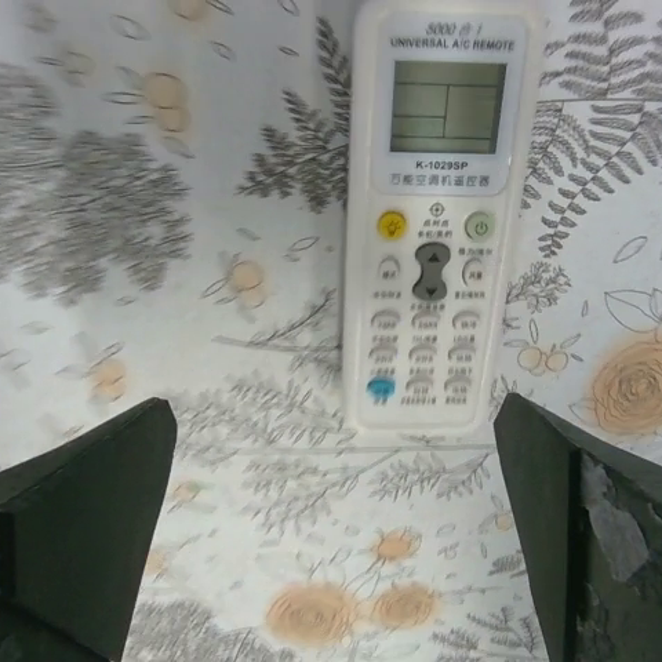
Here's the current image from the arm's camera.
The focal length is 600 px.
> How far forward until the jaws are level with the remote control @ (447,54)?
2.8 in
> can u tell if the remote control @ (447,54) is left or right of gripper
right
